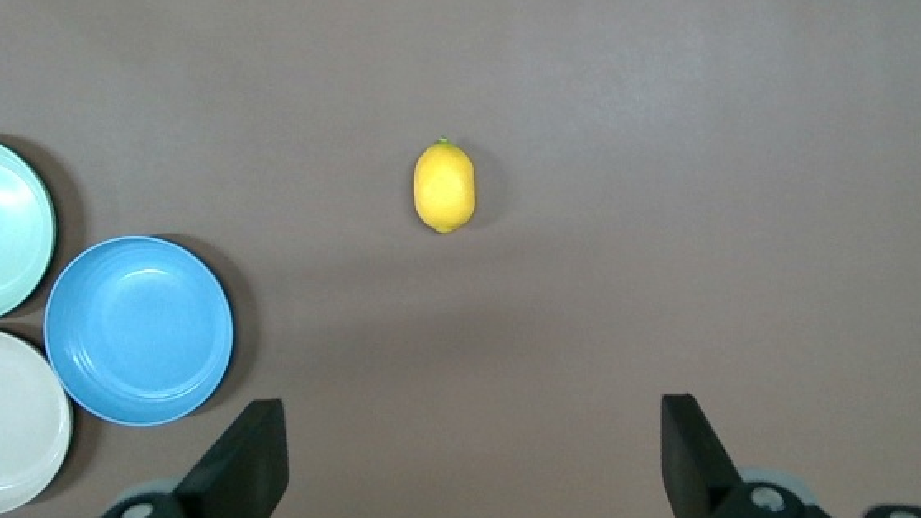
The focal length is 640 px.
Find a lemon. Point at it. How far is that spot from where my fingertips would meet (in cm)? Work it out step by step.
Where the fingertips would meet: pixel (475, 404), depth ≈ 16.4 cm
Lemon: pixel (444, 193), depth ≈ 60.9 cm
Forward = object depth − fingertip depth = 60.9 − 16.4 = 44.5 cm
Right of the fingertips ≈ -5.8 cm
Down from the fingertips ≈ -3.9 cm
Straight-line distance = √(forward² + right² + down²) = √(44.5² + (-5.8)² + (-3.9)²) = 45.0 cm
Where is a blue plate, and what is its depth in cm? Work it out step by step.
Position in the image: (137, 317)
Edge pixels: (138, 236), (138, 424)
Apparent size = 424 − 236 = 188 px
Real size ≈ 20.0 cm
Distance = focal length × real size / apparent size = 640 × 20.0 / 188 = 68.1 cm
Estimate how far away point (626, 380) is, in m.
0.666
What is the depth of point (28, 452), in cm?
68.8
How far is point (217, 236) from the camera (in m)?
0.677
